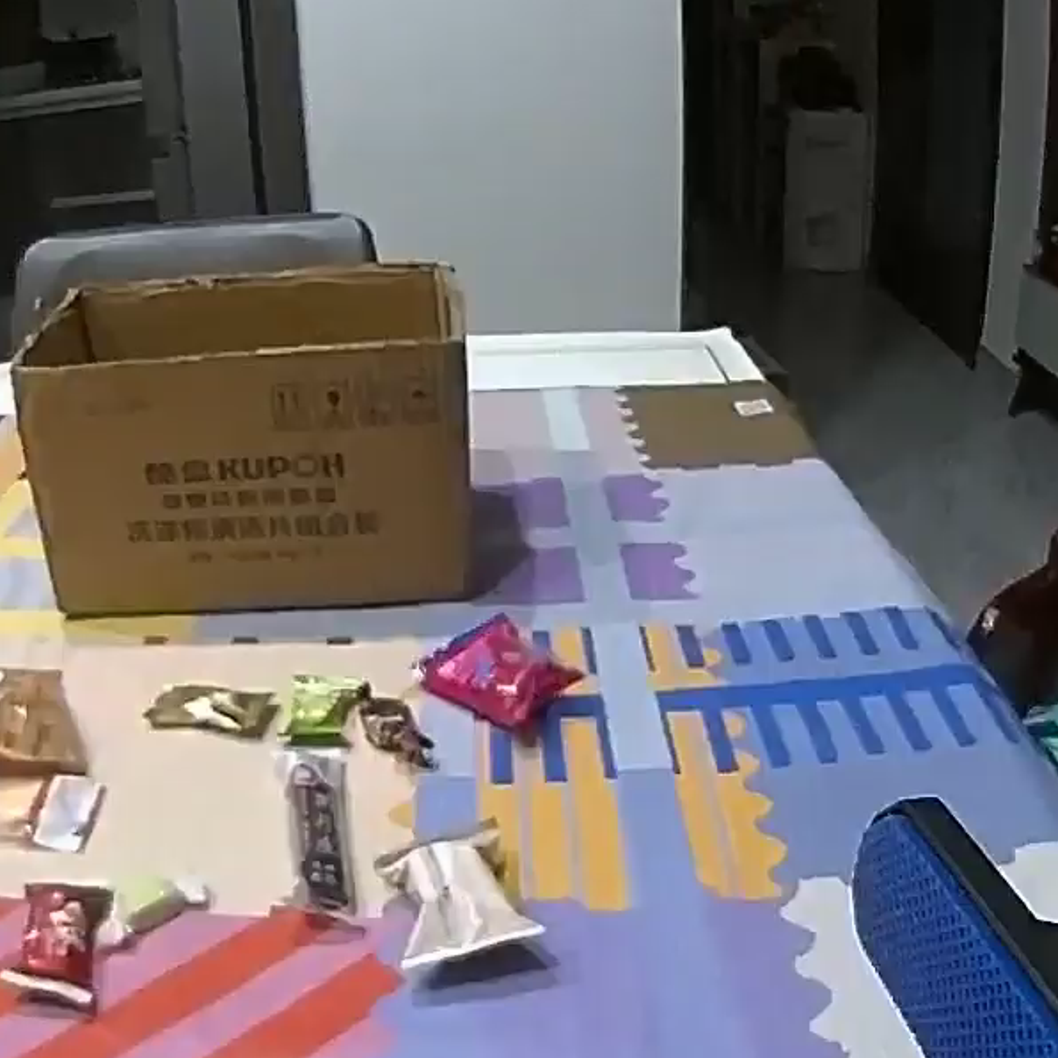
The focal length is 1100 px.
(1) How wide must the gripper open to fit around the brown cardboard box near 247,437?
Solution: 22.8cm
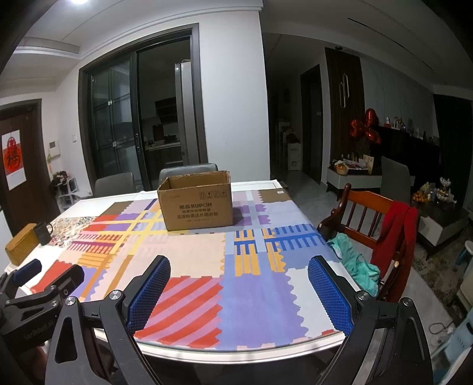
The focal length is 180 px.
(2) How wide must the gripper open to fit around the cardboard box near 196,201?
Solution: 22.9cm
